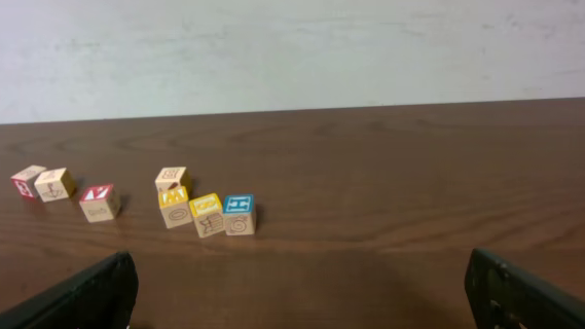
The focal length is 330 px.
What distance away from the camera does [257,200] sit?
39.2 cm

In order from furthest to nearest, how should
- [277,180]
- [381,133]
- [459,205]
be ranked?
1. [381,133]
2. [277,180]
3. [459,205]

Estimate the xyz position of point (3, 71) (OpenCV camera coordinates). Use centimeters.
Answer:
(-52.3, -16.9, 59.8)

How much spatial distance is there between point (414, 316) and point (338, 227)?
111mm

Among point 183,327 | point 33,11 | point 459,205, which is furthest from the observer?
point 33,11

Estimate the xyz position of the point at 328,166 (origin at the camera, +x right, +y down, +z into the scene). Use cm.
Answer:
(4.8, 0.2, 44.3)

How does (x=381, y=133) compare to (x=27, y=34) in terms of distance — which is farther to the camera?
(x=27, y=34)

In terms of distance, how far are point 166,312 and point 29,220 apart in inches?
9.54

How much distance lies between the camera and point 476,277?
90mm

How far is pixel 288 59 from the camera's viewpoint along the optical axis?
55.3 cm

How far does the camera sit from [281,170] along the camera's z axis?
44.4 centimetres

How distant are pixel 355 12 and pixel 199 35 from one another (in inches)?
9.92

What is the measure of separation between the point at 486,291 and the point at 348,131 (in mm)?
446

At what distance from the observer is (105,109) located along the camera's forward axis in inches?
24.50

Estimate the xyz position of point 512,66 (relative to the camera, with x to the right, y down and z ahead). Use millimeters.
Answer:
(368, -164, 546)

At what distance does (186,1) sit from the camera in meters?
0.516

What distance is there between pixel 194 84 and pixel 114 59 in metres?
0.143

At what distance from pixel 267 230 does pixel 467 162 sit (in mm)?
271

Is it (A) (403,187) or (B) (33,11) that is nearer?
(A) (403,187)

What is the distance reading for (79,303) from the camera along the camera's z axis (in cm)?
7.3

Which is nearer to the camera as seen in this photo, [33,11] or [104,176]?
[104,176]

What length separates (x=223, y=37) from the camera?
1.773 ft

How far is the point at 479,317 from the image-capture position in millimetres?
89
